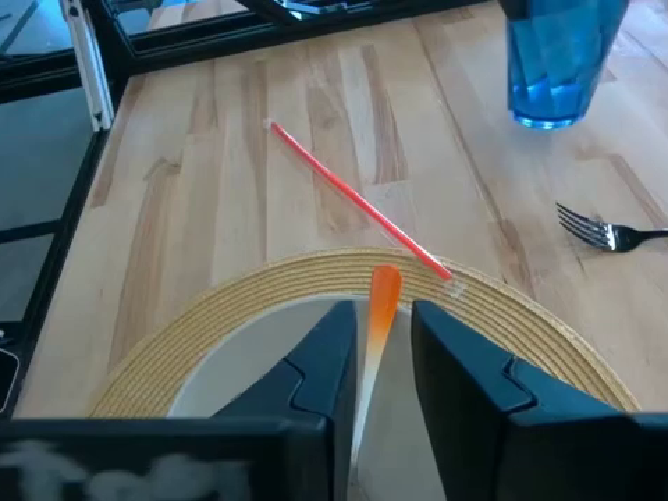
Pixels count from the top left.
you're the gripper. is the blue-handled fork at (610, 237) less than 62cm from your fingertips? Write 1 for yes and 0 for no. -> 1
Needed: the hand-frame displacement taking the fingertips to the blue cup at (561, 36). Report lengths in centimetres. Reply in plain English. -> Move the gripper 14.0cm right, 8.4cm up and 25.8cm forward.
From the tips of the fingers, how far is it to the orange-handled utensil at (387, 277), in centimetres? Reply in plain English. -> 13.8cm, roughly.
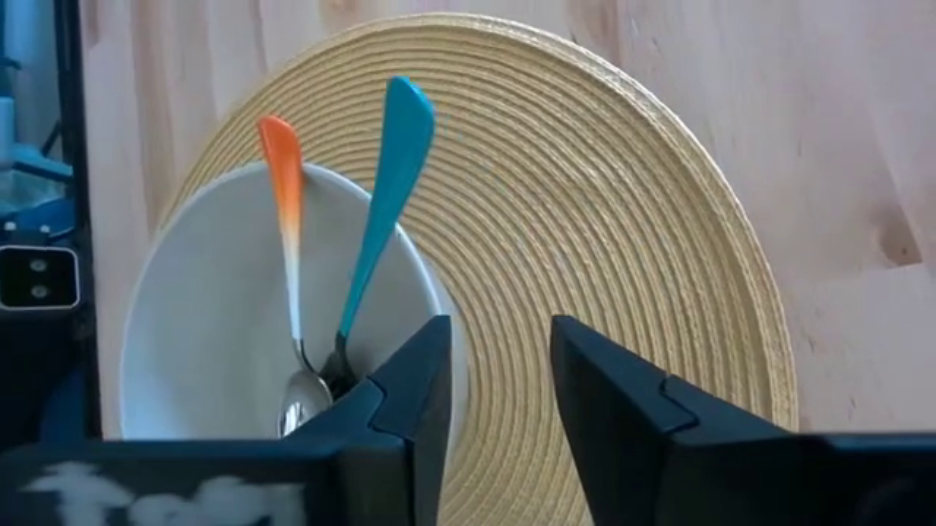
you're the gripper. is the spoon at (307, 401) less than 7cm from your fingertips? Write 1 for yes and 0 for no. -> 0
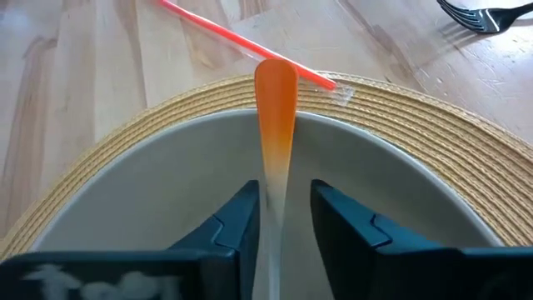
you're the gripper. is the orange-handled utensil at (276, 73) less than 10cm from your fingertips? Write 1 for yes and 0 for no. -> 1
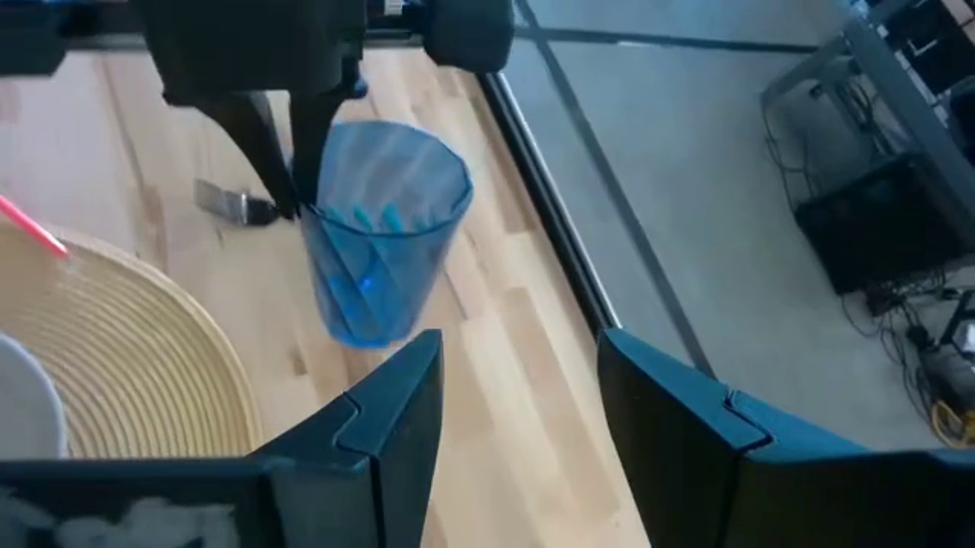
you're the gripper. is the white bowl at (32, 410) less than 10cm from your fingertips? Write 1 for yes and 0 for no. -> 0
